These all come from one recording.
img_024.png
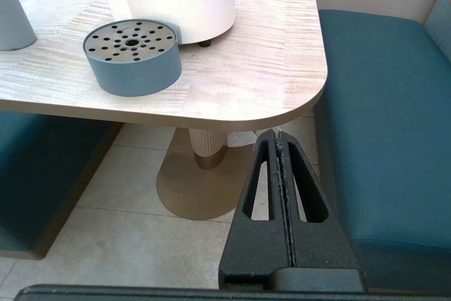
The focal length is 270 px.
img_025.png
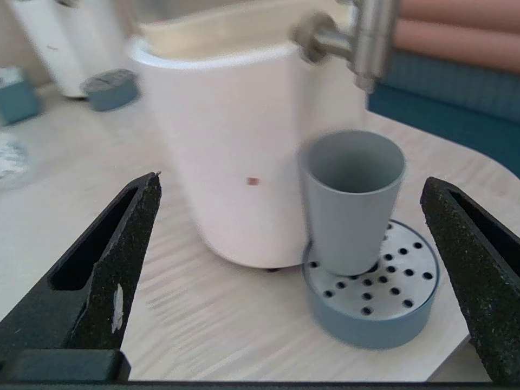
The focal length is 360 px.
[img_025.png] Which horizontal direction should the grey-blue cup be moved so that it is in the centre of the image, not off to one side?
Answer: Left.
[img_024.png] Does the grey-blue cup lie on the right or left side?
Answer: Left.
